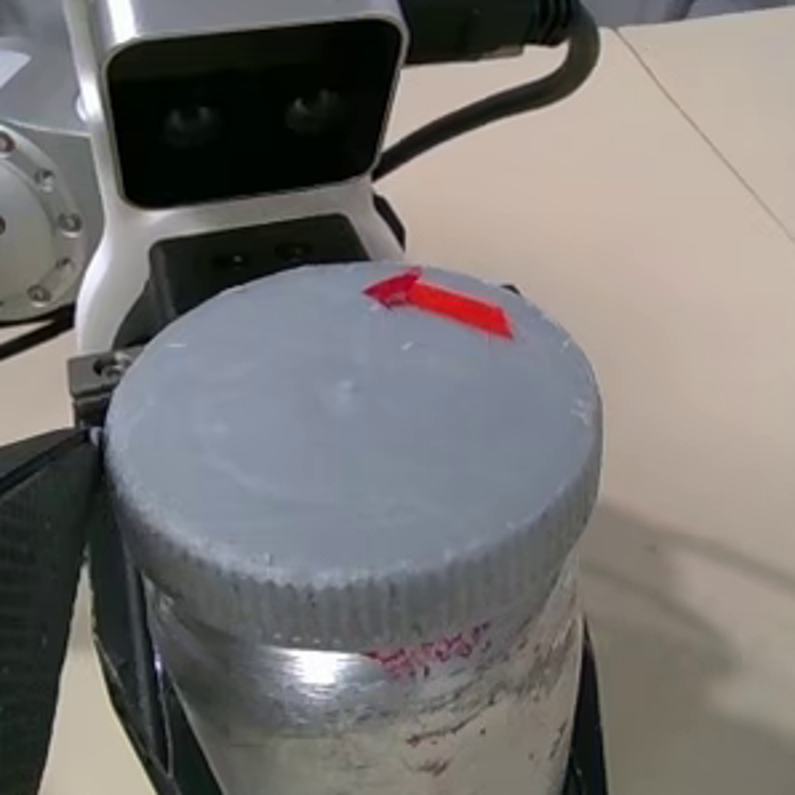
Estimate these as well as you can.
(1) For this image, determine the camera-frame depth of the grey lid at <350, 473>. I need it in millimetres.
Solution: Maybe 91mm.
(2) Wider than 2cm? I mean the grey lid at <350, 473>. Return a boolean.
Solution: true
